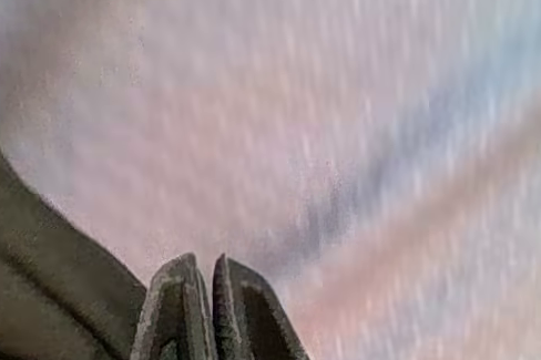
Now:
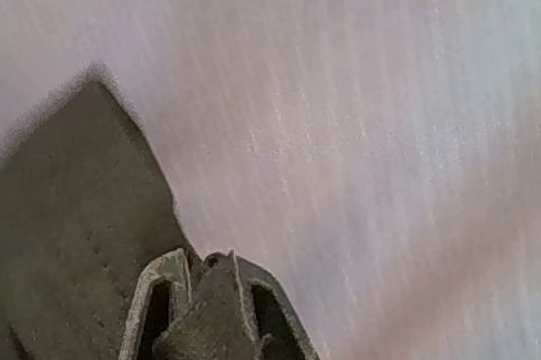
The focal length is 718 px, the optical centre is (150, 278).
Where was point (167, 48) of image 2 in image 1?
out of view
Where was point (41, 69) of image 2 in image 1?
out of view
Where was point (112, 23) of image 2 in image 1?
out of view
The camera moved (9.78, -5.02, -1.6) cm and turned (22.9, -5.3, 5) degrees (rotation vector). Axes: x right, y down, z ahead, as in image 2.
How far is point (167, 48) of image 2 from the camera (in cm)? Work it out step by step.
In image 1: out of view, so can't triangulate
Depth by eye ~ 18.2 cm
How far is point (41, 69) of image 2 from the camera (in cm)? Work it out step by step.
In image 1: out of view, so can't triangulate
Depth by eye ~ 18.0 cm
